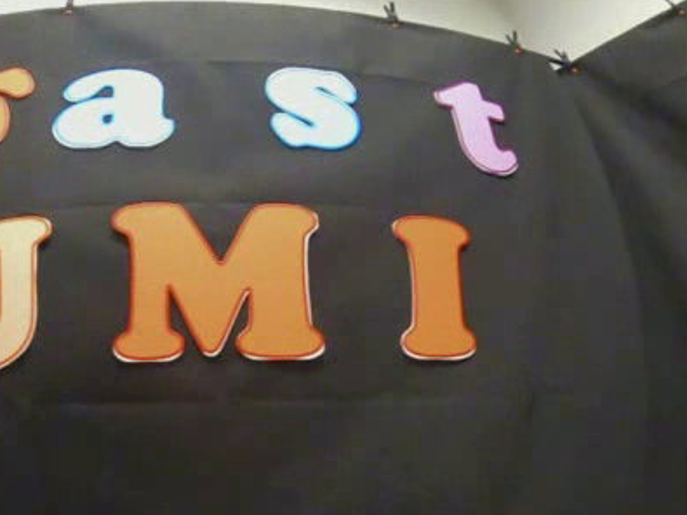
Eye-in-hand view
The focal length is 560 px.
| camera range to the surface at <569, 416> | 43.9in |
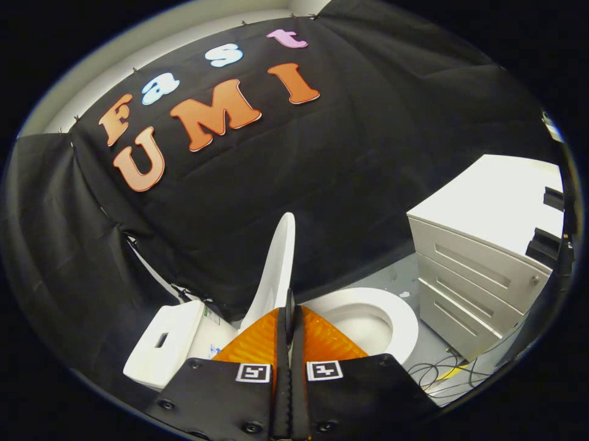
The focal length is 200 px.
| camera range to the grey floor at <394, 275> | 47.7in |
